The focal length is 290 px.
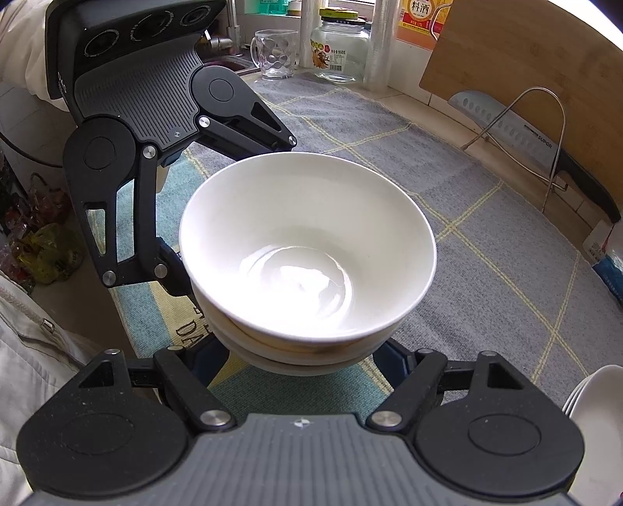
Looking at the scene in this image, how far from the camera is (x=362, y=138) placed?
0.338 m

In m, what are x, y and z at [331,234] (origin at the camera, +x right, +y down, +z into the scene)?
(0.016, -0.018, 0.154)

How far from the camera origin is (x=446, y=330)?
192 millimetres

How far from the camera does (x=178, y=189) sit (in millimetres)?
269

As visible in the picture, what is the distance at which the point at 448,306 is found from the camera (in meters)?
0.204

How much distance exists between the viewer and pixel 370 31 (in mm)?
412

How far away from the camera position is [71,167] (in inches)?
4.06

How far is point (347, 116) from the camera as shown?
36.4 centimetres

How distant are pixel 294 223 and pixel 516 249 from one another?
247mm

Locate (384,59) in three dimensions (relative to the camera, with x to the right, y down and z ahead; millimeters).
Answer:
(150, -370, 406)

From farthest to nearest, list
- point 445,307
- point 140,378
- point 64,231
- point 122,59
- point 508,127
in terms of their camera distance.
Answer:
point 64,231 > point 508,127 > point 445,307 > point 122,59 > point 140,378

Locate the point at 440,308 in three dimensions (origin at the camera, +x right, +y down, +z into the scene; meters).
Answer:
(0.106, 0.032, 0.202)

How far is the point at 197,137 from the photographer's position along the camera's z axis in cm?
14.9

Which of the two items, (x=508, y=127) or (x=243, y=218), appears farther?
(x=508, y=127)

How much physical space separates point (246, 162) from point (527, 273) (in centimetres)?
27.5

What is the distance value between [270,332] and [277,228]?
0.078 meters

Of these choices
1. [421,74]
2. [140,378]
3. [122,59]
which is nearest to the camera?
[140,378]

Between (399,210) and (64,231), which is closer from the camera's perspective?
(399,210)

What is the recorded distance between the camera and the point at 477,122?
1.052ft

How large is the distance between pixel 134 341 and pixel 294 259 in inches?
5.16

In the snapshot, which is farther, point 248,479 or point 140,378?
point 140,378

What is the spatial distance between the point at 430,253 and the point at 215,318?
8.6cm

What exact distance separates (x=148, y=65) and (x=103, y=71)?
2.8 centimetres
